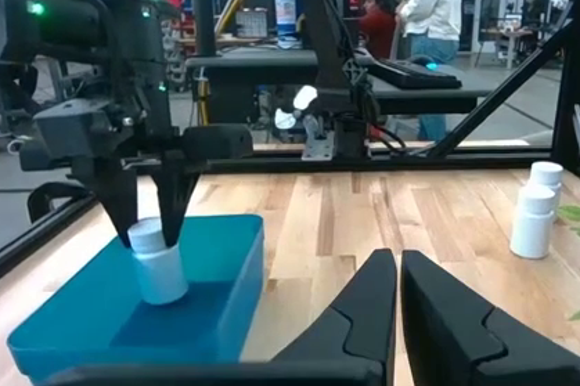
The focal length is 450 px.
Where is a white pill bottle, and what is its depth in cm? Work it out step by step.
Pixel: (161, 267)
Endpoints: (148, 219), (167, 303)
Size in the image = sqrt((167 - 148)**2 + (303 - 219)**2) = 86 px
Actual size ~ 7.5 cm
Depth = focal length * actual size / size in the image = 450 * 7.5 / 86 = 39.2 cm
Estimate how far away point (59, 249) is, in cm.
54.3
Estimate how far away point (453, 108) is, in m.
1.075
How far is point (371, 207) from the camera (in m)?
0.635
